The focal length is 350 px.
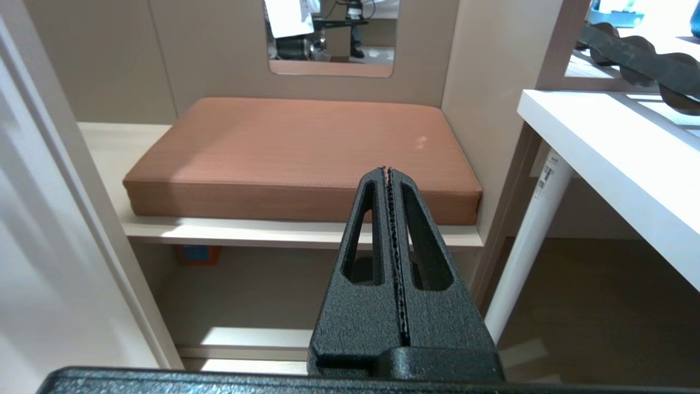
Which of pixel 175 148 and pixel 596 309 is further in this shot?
pixel 596 309

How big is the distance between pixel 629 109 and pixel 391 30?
635mm

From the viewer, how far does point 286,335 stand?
0.905 meters

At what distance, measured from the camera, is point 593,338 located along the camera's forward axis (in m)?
0.990

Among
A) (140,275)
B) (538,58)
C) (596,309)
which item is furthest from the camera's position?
(596,309)

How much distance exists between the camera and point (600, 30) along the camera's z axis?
1.840 feet

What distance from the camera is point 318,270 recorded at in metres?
1.063

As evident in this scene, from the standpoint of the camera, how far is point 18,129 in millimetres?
439

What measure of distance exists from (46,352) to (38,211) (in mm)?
378

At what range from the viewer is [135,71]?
0.978 metres

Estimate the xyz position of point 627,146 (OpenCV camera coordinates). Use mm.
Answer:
(285, -52, 362)

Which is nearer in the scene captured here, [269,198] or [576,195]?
[269,198]

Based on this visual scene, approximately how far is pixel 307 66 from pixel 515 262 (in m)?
0.734

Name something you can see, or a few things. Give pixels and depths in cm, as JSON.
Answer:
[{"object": "brown cushion", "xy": [306, 148], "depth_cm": 76.6}]

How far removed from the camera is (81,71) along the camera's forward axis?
978mm

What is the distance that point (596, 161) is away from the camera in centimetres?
34.8

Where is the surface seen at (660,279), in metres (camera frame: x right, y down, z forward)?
(1.032, 0.275, 1.168)

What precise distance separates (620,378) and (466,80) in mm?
858
